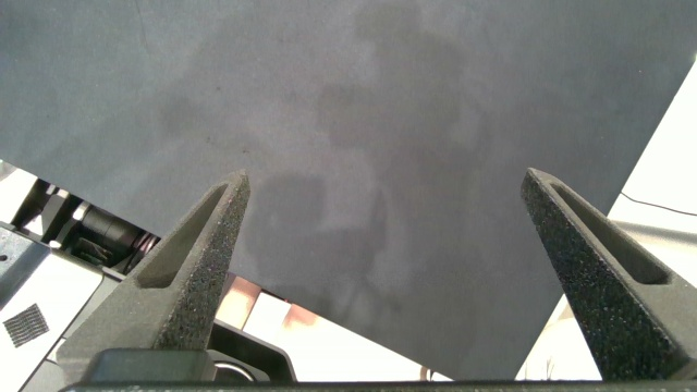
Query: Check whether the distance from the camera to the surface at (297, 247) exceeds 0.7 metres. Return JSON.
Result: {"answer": false}
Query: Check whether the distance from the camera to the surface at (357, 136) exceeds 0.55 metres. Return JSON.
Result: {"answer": false}
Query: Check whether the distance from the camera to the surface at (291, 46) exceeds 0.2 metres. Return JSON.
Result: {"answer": true}
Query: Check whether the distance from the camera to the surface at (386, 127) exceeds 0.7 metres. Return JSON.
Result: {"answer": false}
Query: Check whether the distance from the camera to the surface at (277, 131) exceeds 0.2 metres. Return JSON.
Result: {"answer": true}
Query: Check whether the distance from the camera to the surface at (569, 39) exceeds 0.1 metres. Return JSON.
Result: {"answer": true}
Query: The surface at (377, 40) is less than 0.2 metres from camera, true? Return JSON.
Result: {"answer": false}
